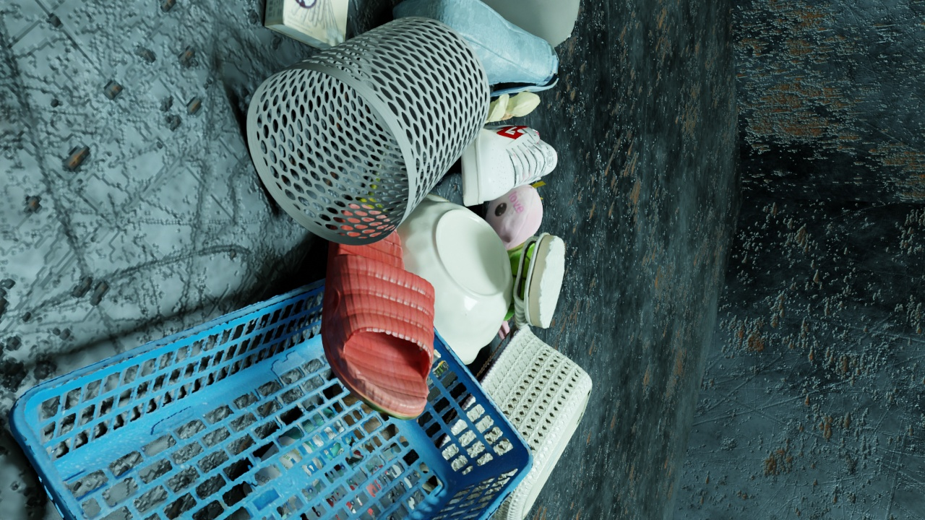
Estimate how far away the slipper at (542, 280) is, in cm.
83.3
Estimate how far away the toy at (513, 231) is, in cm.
93.2
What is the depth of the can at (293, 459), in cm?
62.0
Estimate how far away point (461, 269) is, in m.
0.716
